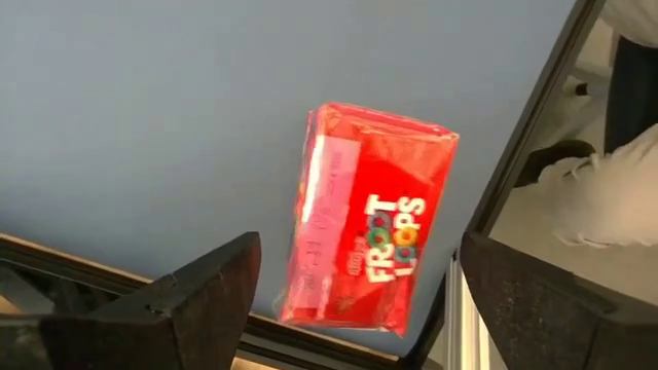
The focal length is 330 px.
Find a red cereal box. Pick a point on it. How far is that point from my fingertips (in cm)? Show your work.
Where the fingertips would meet: pixel (362, 246), depth ≈ 11.0 cm
Red cereal box: pixel (377, 153), depth ≈ 9.7 cm
Ahead = object depth - fingertip depth = 9.7 - 11.0 = -1.3 cm
Right of the fingertips ≈ 0.3 cm
Down from the fingertips ≈ -2.9 cm
Straight-line distance = √(ahead² + right² + down²) = √((-1.3)² + 0.3² + (-2.9)²) = 3.2 cm
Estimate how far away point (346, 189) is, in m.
0.098
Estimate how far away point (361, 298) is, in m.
0.106
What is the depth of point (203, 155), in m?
0.210
